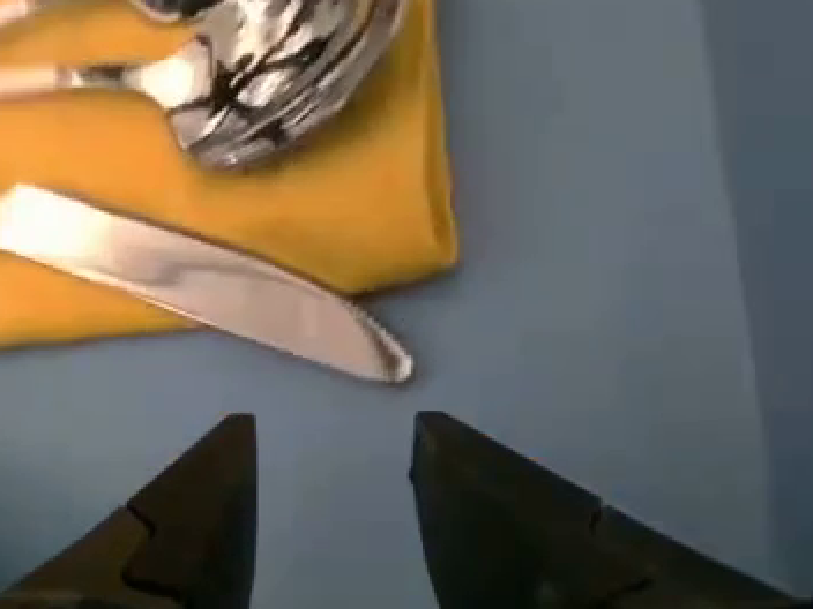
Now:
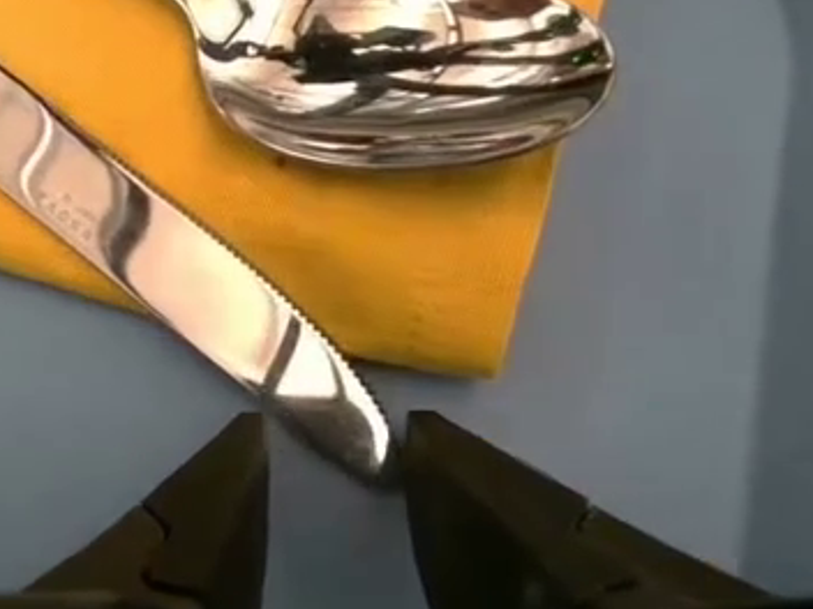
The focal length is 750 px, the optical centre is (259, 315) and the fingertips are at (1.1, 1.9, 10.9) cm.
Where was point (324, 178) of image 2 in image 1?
[277, 168]
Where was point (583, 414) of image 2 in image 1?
[555, 272]
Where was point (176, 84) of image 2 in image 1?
[163, 150]
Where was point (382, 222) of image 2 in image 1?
[320, 182]
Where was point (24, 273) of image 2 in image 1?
[123, 332]
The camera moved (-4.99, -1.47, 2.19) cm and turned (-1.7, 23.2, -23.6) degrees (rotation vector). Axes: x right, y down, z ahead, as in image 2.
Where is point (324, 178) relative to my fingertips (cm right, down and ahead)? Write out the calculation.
In image 1: (277, 168)
Lens distortion: small
Corrected for the turn = (277, 168) rotated by (1.7, -23.2, 23.6) degrees = (36, 92)
Parallax in x = 36 - 324 = -288 px
Pixels from centre = 36 - 259 = -223 px
Depth = (focal length * move right - pixels from centre * move ahead) / parallax = (750 * (-4.99) - (-223) * 2.19) / (-288) = (-3742.5 - (-488.37)) / (-288) = -3254.13 / (-288) = 11.3 cm
Right of the camera = (x - centre x) * depth / focal length = (324 - 259) * 11.3 / 750 = 1.0 cm
Down from the camera = (y - centre y) * depth / focal length = (178 - 315) * 11.3 / 750 = -2.1 cm
From the fingertips = (right, down, depth) - fingertips = (1.0, -2.1, 11.3) - (1.1, 1.9, 10.9) = (-0.1, -4.0, 0.4) cm
Between the fingers? no
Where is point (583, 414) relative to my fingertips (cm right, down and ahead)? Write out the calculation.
In image 1: (555, 272)
Lens distortion: small
Corrected for the turn = (555, 272) rotated by (1.7, -23.2, 23.6) degrees = (243, 308)
Parallax in x = 243 - 583 = -340 px
Pixels from centre = 243 - 259 = -16 px
Depth = (focal length * move right - pixels from centre * move ahead) / parallax = (750 * (-4.99) - (-16) * 2.19) / (-340) = (-3742.5 - (-35.04)) / (-340) = -3707.46 / (-340) = 10.9 cm
Right of the camera = (x - centre x) * depth / focal length = (583 - 259) * 10.9 / 750 = 4.7 cm
Down from the camera = (y - centre y) * depth / focal length = (414 - 315) * 10.9 / 750 = 1.4 cm
From the fingertips = (right, down, depth) - fingertips = (4.7, 1.4, 10.9) - (1.1, 1.9, 10.9) = (3.6, -0.5, 0.0) cm
Between the fingers? maybe
